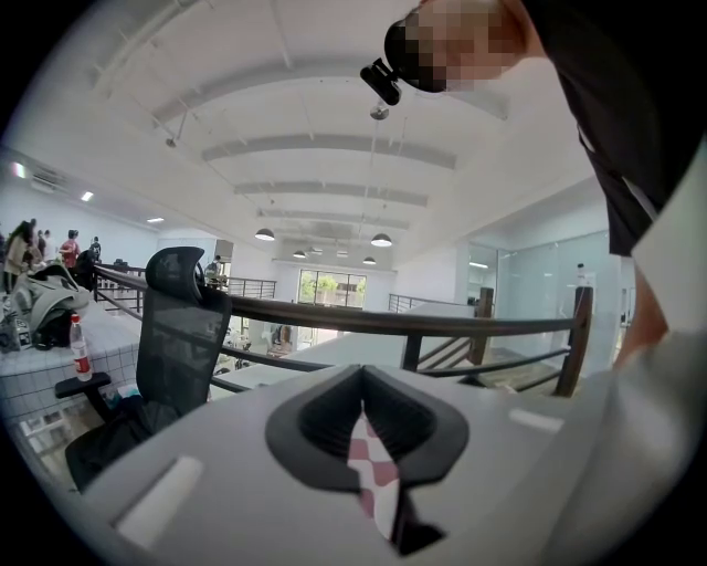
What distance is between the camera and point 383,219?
17.532 ft

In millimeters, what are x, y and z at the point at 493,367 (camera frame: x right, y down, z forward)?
(644, 403, 608)

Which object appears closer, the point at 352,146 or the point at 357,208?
the point at 352,146

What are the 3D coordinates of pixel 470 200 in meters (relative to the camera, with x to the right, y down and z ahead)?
(1.986, -1.445, 2.432)

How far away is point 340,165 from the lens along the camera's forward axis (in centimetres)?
315.5

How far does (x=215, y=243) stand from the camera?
456.3 cm

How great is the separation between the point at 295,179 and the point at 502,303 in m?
5.89

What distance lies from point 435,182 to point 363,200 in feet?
6.23

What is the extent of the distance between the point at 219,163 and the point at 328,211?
3.41 metres

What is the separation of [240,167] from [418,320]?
4.83 meters

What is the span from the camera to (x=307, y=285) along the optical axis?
23.120 feet

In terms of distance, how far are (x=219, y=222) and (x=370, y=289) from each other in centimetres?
579.6

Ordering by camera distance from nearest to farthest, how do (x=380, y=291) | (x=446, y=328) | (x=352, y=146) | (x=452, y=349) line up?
(x=446, y=328) → (x=452, y=349) → (x=352, y=146) → (x=380, y=291)

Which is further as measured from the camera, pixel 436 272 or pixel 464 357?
pixel 436 272

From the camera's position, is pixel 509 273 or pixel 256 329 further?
pixel 256 329

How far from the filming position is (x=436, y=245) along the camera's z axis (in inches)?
145.14

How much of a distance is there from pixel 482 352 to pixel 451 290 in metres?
1.49

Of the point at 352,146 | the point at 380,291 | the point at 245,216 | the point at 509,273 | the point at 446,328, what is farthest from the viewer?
the point at 380,291

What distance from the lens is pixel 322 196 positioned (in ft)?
14.01

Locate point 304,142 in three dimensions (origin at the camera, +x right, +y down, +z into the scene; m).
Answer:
(-0.973, -2.602, 2.467)

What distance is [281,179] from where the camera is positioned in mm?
3691

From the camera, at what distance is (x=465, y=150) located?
2.24 m

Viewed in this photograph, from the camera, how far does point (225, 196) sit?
360.3 centimetres
